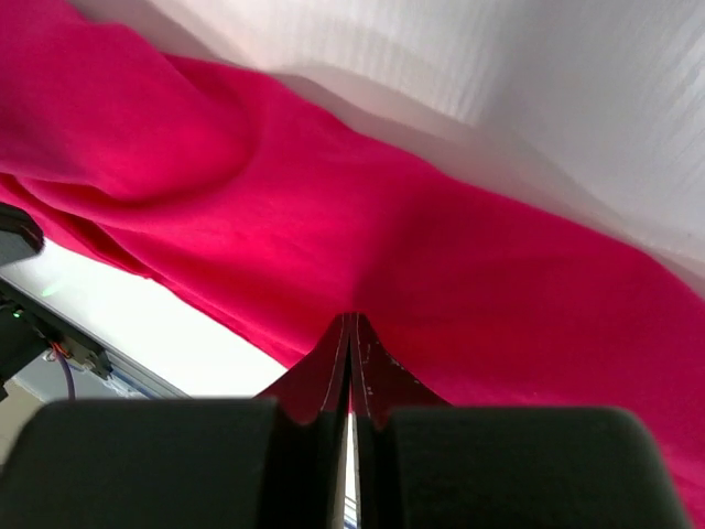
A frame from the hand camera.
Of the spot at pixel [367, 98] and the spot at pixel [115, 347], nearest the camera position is the spot at pixel [367, 98].
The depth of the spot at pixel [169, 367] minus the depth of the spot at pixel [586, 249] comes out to twenty-six centimetres.
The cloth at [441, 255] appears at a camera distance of fifteen centimetres.
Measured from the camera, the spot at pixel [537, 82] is eleven centimetres away.
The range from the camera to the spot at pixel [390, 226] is fifteen centimetres.
